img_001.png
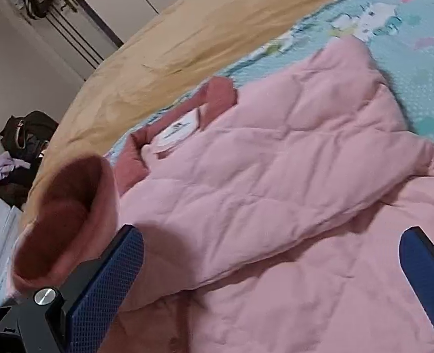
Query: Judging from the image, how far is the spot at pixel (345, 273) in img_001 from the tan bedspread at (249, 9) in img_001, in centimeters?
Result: 69.7
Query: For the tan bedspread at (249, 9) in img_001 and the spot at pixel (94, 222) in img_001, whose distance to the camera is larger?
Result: tan bedspread at (249, 9) in img_001
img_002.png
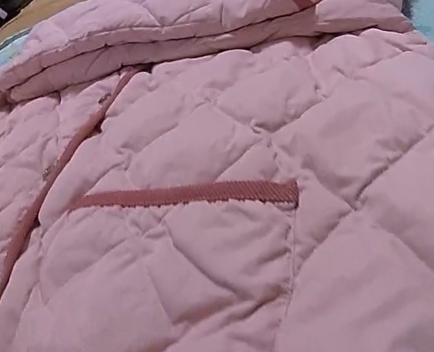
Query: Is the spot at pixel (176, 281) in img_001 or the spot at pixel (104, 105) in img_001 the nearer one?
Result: spot at pixel (176, 281) in img_001
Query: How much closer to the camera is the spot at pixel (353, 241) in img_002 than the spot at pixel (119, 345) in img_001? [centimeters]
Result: 14.7
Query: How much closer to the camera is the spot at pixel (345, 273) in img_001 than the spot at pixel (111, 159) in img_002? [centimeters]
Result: 6.9
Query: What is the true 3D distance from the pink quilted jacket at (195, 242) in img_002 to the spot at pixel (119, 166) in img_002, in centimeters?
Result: 9.9
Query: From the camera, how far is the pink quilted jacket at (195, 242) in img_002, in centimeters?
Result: 17.8
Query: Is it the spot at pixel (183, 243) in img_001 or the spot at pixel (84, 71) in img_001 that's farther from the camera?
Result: spot at pixel (84, 71) in img_001
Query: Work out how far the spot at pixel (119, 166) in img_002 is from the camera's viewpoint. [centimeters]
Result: 25.3
